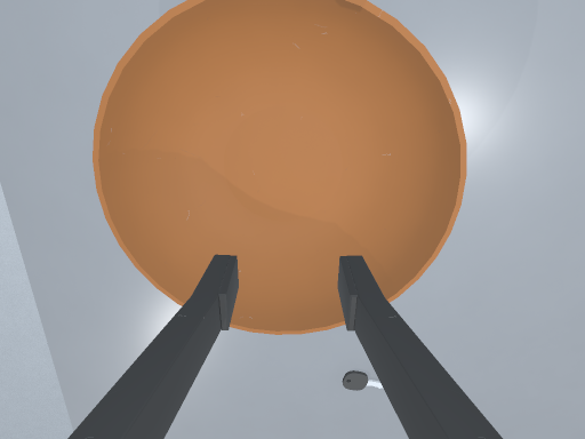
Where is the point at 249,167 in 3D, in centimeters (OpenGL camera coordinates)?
(-2.8, 3.4, -22.9)

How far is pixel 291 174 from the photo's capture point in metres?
0.231

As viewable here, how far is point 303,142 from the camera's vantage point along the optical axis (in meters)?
0.221

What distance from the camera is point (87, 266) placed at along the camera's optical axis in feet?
0.888

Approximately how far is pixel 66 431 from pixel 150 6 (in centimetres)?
230.7

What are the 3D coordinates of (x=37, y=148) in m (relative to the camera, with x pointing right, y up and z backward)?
(-0.169, 0.047, -0.229)

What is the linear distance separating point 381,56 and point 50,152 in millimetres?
216

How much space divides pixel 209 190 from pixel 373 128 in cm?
11.4

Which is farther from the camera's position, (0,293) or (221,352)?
(0,293)

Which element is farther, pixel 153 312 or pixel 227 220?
pixel 153 312

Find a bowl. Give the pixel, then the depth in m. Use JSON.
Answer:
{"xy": [279, 153], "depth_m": 0.225}

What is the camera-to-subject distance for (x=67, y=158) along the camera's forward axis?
232 mm

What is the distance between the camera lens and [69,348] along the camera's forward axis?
0.309 meters

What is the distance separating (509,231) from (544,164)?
52 millimetres

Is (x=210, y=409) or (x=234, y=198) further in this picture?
(x=210, y=409)

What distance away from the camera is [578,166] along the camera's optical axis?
0.753 ft

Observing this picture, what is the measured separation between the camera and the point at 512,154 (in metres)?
0.227

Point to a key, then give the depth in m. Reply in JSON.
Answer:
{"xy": [359, 381], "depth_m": 0.318}

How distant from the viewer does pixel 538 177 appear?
0.233m
